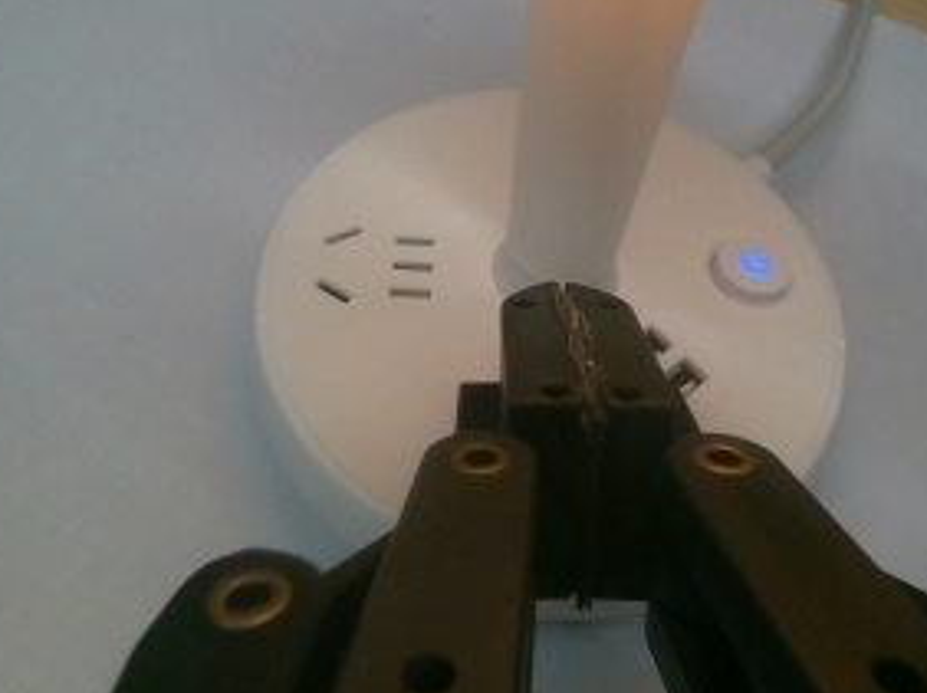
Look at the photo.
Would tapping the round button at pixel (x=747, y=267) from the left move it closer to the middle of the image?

no

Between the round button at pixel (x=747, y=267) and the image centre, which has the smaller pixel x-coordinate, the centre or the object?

the centre

